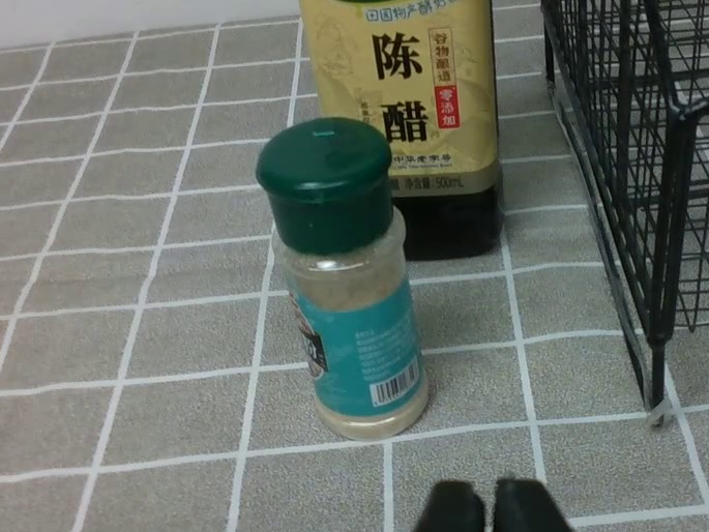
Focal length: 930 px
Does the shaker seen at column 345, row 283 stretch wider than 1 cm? yes
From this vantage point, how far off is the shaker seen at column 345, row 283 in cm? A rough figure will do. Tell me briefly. Depth: 26 cm.
